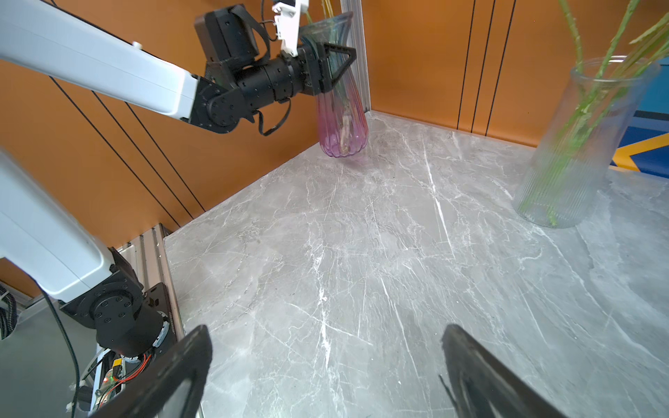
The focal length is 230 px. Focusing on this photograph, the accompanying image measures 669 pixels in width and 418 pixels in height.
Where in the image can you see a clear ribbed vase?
[579, 145]

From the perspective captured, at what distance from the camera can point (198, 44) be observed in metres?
0.521

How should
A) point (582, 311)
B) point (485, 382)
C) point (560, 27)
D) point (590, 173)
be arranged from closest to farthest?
point (485, 382), point (582, 311), point (590, 173), point (560, 27)

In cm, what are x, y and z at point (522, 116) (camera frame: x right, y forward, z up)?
(42.8, 51.2, 17.5)

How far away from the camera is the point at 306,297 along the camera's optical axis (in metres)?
0.368

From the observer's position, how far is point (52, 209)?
243 mm

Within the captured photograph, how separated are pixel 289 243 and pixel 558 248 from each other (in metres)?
0.421

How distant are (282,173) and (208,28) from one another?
1.237 feet

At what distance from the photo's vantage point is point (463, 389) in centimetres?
8.2

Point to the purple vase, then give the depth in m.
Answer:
[342, 122], 0.451 m

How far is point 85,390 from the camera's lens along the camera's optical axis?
34.5 cm

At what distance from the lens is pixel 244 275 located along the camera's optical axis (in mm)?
429

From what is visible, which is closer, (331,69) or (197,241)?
(331,69)

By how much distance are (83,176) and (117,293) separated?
0.357 meters

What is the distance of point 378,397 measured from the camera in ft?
0.858

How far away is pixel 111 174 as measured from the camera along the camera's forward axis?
520 millimetres

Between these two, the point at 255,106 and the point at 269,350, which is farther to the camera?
the point at 255,106

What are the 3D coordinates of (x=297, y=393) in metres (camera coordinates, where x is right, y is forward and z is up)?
(-0.035, 0.282, -0.216)

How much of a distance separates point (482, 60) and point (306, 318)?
61.1 centimetres
